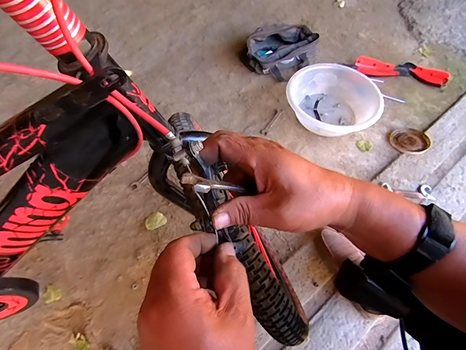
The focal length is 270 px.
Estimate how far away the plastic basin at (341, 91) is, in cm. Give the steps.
Edges: (287, 100), (384, 100)
Real span ≈ 36.3 cm
Span in pixels = 384 - 287 = 97 px
Depth = focal length × real span / span in pixels = 270 × 36.3 / 97 = 101.0 cm
